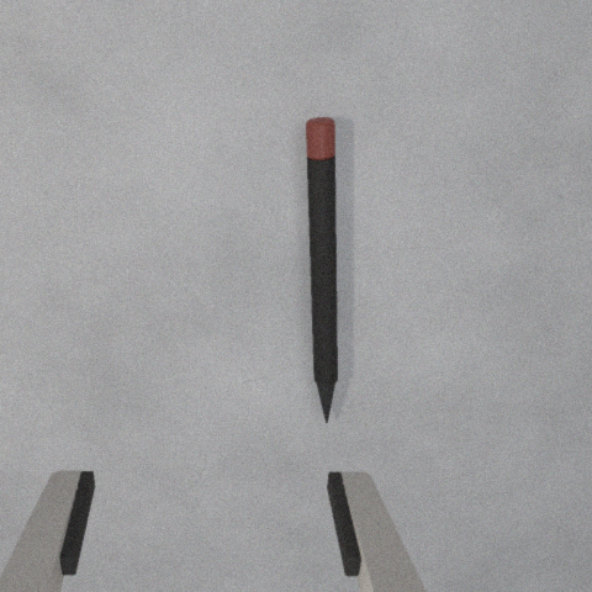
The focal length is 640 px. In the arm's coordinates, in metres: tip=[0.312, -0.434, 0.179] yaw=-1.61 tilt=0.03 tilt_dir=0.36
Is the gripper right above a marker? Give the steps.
Marker: pixel (323, 254)
Where the gripper would land: (217, 190)
Error right in the picture ≈ 0.044 m
Error up in the picture ≈ -0.023 m
Picture right, in the arm's axes = (cos(yaw), sin(yaw)) = (cos(-1.61), sin(-1.61)) = (-0.039, -0.999)
Picture up, in the arm's axes = (-sin(yaw), cos(yaw)) = (0.999, -0.039)
Move = error right · picture right + error up · picture up = 0.044 · (-0.039, -0.999) + (-0.023) · (0.999, -0.039) = (-0.025, -0.043) m
New position = tip + move = (0.312, -0.434) + (-0.025, -0.043) = (0.287, -0.477) m
Distance to move = √((-0.025)² + (-0.043)²) = 0.050 m
Lined up (within 0.02 m)? 0.050 ≥ 0.02, so no
